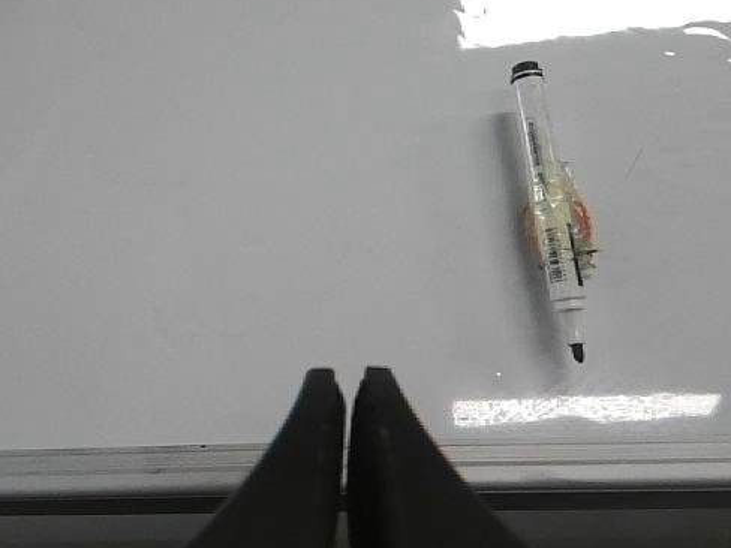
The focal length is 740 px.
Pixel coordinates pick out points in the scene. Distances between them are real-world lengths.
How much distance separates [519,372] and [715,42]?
194mm

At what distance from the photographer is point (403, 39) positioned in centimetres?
37.6

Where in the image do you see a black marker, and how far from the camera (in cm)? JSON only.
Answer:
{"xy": [550, 210], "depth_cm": 32.3}

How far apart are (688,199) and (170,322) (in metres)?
0.246

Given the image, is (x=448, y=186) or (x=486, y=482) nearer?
(x=486, y=482)

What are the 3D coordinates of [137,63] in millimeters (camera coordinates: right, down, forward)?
(-120, -110, 379)

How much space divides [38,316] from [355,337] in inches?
5.82

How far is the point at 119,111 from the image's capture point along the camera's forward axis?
372 millimetres

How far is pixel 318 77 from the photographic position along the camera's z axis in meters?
0.372

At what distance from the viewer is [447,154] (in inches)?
14.07

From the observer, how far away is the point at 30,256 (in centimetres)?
35.2

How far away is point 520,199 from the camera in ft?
1.146

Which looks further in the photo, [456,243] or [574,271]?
[456,243]

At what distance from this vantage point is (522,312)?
0.336 m

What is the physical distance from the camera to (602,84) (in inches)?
14.32

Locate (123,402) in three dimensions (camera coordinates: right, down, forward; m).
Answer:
(-0.107, 0.056, 0.332)

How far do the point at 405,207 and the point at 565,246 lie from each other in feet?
0.251
